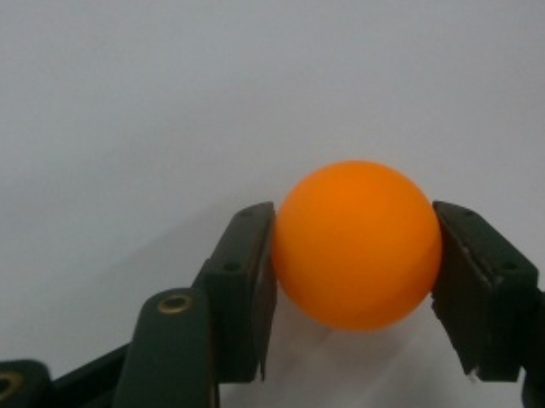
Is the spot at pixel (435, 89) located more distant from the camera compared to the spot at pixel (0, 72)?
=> yep
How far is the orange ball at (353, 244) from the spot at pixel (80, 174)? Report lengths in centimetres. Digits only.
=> 10
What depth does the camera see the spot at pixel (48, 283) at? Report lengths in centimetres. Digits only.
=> 12
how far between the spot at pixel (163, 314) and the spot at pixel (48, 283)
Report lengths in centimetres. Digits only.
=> 7
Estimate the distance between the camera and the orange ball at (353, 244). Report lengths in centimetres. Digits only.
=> 7
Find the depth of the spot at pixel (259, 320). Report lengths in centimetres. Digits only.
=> 8
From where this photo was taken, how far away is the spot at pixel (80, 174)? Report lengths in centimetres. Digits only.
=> 14
